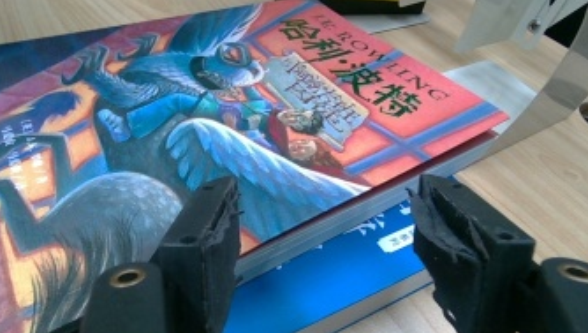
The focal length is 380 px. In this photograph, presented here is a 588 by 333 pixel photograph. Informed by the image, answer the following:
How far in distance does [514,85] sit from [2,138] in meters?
0.356

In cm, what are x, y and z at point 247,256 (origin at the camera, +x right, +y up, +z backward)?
(-1.6, -3.0, -12.9)

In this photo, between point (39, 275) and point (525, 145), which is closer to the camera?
point (39, 275)

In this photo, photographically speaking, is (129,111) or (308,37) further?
(308,37)

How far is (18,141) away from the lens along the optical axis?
0.152 m

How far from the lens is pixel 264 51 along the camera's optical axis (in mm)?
219

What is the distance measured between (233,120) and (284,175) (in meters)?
0.041

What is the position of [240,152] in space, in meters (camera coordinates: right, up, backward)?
(-0.023, 0.006, -0.162)

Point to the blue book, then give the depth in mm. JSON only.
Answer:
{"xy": [321, 289], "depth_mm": 143}

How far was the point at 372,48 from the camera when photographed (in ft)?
0.749

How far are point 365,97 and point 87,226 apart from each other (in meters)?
0.135

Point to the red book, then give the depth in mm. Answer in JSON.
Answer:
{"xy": [189, 131], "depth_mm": 169}

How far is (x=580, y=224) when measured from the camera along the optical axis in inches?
9.14

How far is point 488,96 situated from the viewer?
30.9 cm

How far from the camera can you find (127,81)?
0.613ft

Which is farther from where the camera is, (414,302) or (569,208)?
(569,208)

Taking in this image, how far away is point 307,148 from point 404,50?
22.0 cm

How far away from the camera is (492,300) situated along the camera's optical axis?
69 millimetres

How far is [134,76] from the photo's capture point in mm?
190
